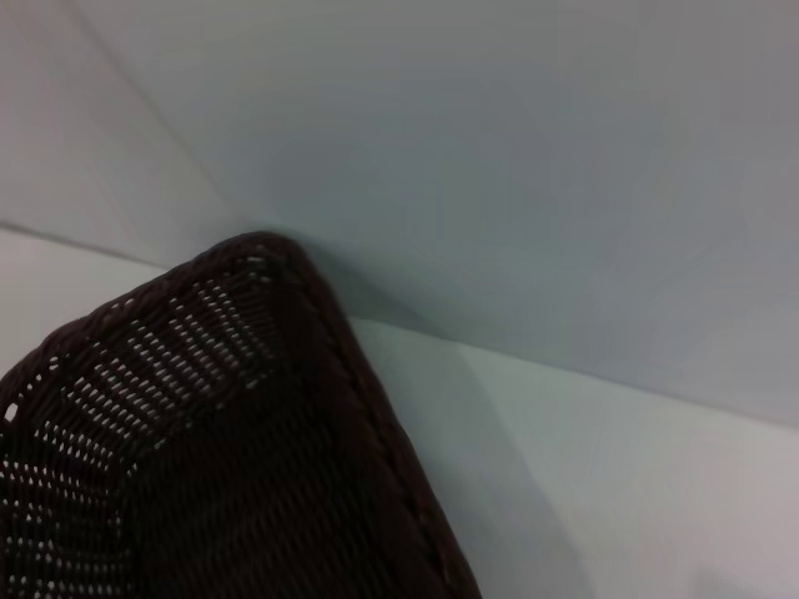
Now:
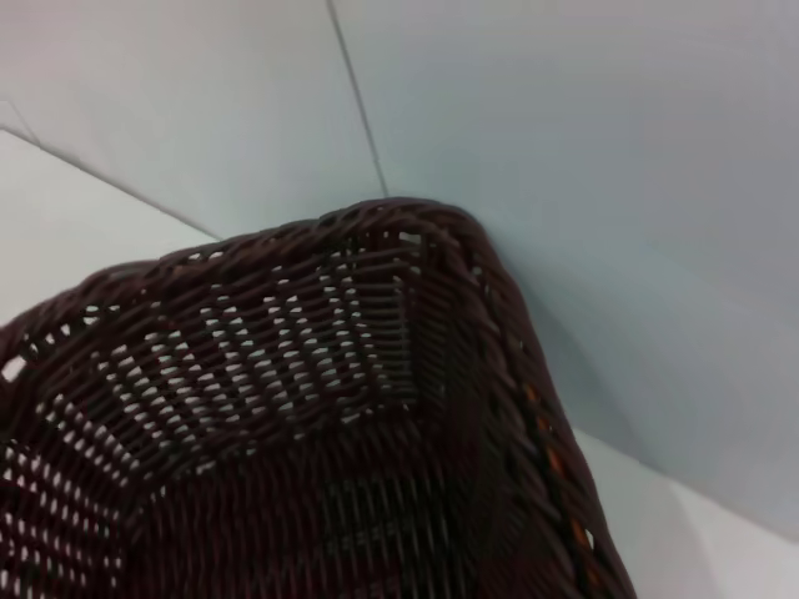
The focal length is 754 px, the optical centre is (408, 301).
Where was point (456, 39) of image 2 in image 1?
[246, 131]
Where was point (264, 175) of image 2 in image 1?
[160, 216]
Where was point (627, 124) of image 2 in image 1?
[353, 165]
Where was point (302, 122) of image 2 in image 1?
[174, 182]
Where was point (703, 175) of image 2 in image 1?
[402, 185]
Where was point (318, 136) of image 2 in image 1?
[188, 189]
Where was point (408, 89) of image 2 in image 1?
[231, 158]
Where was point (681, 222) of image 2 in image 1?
[406, 209]
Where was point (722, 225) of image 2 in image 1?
[424, 207]
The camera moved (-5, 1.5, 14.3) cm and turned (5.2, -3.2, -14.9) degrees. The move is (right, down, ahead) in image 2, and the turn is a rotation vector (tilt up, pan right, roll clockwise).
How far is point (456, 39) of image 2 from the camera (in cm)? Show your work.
Match in image 1: (246, 131)
Lens distortion: small
With the camera's turn undone = (246, 131) rotated by (-5.2, 3.2, 14.9) degrees = (331, 173)
Parallax in y = 173 − 39 = 134 px
Pixels from centre = 173 − 301 = -128 px
Depth = (focal length × move down − pixels from centre × move ahead) / parallax = (754 × 1.5 − (-128) × 14.3) / 134 = (1131 − (-1830.4)) / 134 = 2961.4 / 134 = 22.1 cm
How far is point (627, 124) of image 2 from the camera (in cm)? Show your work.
Match in image 1: (353, 165)
Lens distortion: small
With the camera's turn undone = (353, 165) rotated by (-5.2, 3.2, 14.9) degrees = (423, 230)
Parallax in x = 423 − 627 = -204 px
Pixels from centre = 423 − 408 = 15 px
Depth = (focal length × move right − pixels from centre × move ahead) / parallax = (754 × (-5) − 15 × 14.3) / (-204) = (-3770 − 214.5) / (-204) = -3984.5 / (-204) = 19.5 cm
